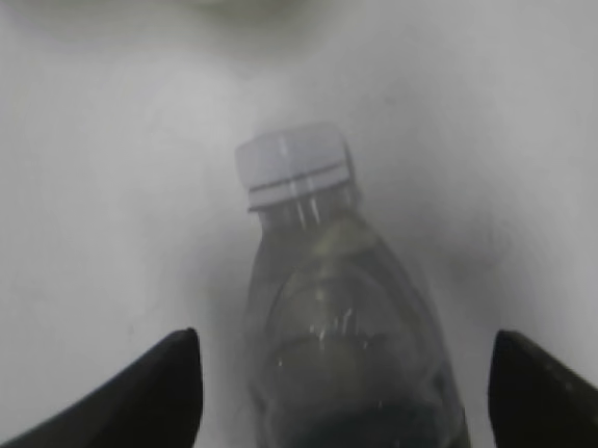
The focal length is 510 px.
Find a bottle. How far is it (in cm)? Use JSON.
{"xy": [355, 363], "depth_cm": 16.5}
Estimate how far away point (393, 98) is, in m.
0.17
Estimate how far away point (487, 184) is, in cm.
17.9
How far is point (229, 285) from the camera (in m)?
0.18
